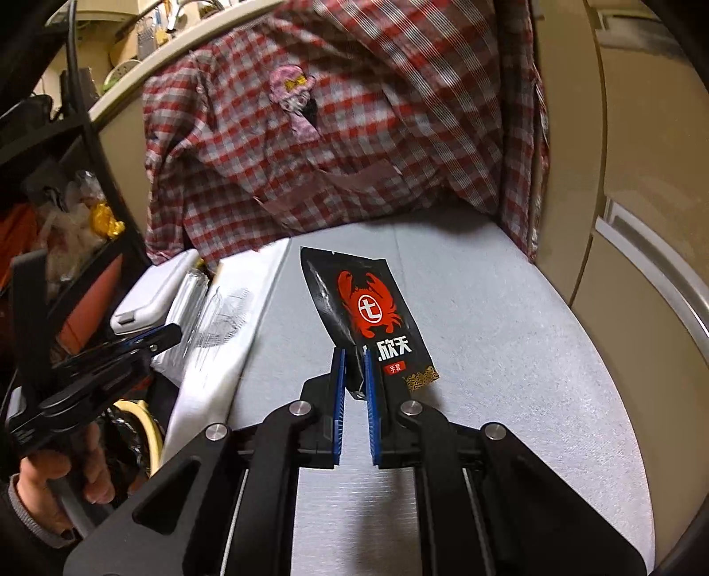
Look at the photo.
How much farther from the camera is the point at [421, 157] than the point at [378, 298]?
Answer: 20.5 cm
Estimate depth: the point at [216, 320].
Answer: 36.9 cm
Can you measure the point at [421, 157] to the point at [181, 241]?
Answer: 53.7 cm
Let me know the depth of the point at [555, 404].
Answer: 17.3 cm
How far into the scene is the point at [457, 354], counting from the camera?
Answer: 24.6 cm
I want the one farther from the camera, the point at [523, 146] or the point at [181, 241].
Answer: the point at [181, 241]
